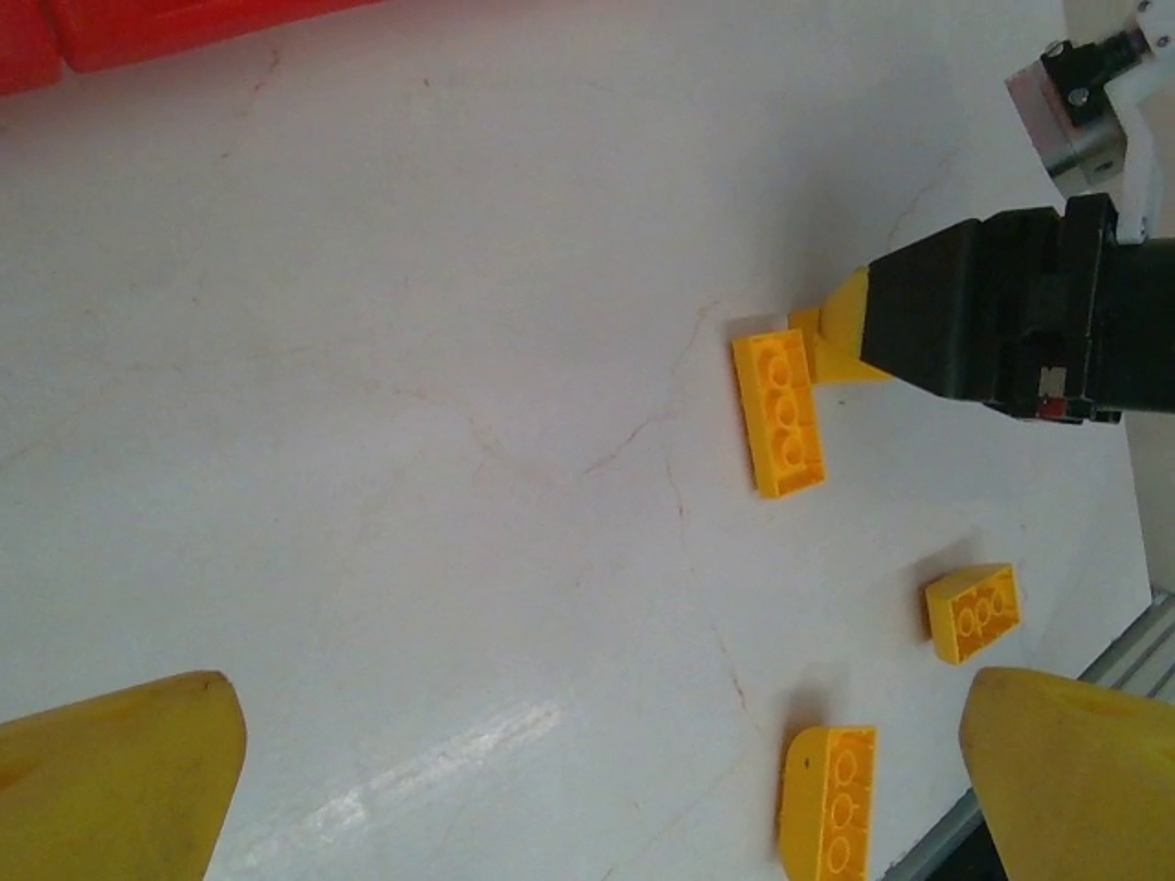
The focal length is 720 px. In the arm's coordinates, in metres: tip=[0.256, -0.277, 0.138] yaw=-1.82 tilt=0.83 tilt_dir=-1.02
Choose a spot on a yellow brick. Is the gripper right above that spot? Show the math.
Yellow brick: pixel (768, 362)
Where the gripper would land: (321, 614)
Offset right in the picture ≈ 0.163 m
Offset up in the picture ≈ 0.085 m
Picture right, in the arm's axes = (cos(yaw), sin(yaw)) = (cos(-1.82), sin(-1.82)) = (-0.247, -0.969)
Picture up, in the arm's axes = (-sin(yaw), cos(yaw)) = (0.969, -0.247)
Move = offset right × picture right + offset up × picture up = 0.163 × (-0.247, -0.969) + 0.085 × (0.969, -0.247) = (0.042, -0.179) m
Target = tip + move = (0.256, -0.277) + (0.042, -0.179) = (0.298, -0.456) m
Distance to move = √(0.042² + (-0.179)²) = 0.184 m
Lined up (within 0.02 m)? 0.184 ≥ 0.02, so no
